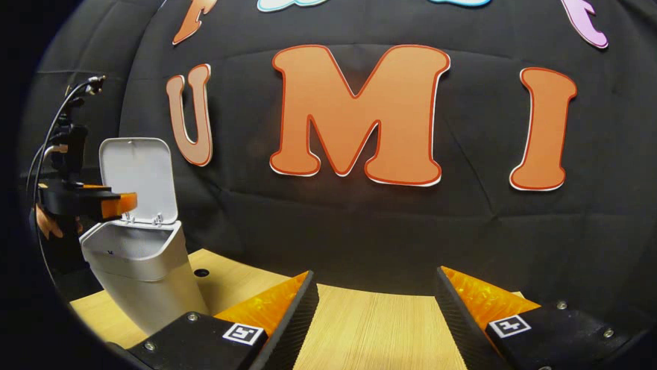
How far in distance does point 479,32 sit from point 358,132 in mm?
353

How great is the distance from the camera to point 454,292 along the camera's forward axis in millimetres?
101

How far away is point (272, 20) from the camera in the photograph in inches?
17.24

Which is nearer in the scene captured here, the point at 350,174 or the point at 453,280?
the point at 453,280

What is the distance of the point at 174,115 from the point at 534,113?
3.103ft

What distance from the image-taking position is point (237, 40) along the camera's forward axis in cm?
47.9

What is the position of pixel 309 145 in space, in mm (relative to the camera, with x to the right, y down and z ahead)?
(-39, -88, 471)

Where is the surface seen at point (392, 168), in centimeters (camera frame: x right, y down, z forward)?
(12.1, -3.6, 43.7)

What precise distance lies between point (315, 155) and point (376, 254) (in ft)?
0.95

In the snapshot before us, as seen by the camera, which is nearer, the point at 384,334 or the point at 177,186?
the point at 384,334

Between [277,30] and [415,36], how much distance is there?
0.32m

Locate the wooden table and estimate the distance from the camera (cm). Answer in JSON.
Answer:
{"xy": [372, 341], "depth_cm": 41.0}

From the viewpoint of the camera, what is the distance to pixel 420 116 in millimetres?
393

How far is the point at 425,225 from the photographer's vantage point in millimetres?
461

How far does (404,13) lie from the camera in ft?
1.14

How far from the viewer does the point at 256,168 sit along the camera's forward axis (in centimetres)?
54.2

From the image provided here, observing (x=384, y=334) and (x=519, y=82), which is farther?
(x=384, y=334)

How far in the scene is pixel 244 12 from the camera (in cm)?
45.8
